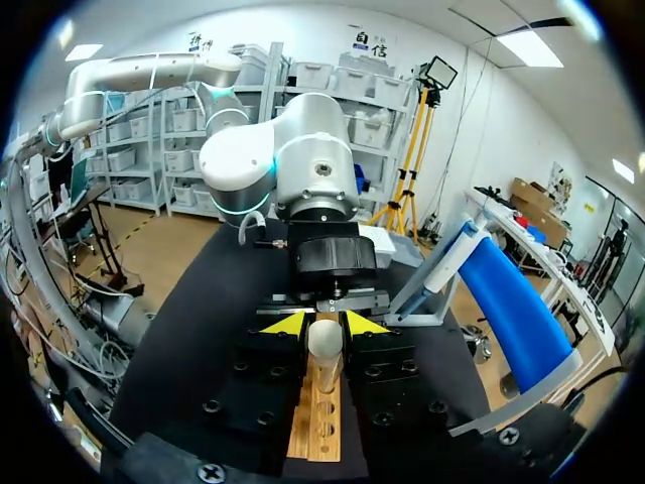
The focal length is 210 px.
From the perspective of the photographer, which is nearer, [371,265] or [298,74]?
[371,265]

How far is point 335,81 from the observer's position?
57.87 inches

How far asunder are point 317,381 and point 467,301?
1937 mm

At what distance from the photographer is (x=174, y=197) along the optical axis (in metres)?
2.102

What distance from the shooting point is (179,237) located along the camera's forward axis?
5.644 feet

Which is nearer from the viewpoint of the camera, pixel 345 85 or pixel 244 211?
pixel 244 211

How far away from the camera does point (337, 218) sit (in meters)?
0.214

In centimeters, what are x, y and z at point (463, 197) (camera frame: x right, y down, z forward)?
(180.1, -51.0, 236.9)

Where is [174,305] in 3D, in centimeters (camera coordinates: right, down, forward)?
(-32.9, 15.0, 35.6)

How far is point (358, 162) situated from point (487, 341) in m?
2.126

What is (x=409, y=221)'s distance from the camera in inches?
97.21

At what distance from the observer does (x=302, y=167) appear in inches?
8.29

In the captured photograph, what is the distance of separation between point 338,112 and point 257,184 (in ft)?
0.488

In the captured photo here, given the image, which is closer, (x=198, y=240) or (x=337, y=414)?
(x=337, y=414)

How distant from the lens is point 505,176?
2.166m

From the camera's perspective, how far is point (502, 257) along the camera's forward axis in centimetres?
20.2

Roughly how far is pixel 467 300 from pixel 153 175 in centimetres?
347.4
